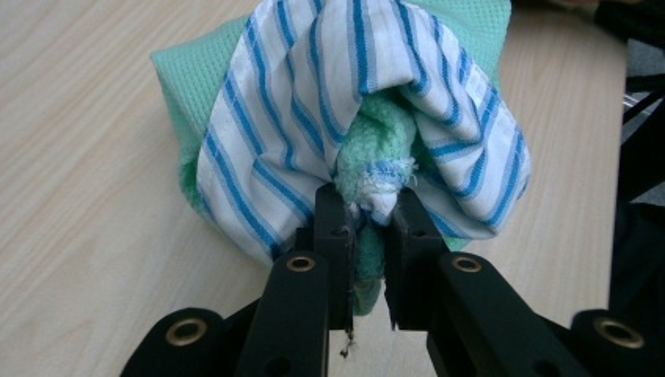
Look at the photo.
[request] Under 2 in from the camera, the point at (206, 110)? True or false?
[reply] false
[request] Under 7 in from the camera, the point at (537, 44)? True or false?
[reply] false
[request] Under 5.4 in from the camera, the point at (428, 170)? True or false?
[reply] true
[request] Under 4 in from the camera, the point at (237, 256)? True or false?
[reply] false
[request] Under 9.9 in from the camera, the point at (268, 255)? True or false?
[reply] true
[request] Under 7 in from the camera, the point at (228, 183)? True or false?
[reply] true
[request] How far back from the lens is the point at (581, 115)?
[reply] 9 in
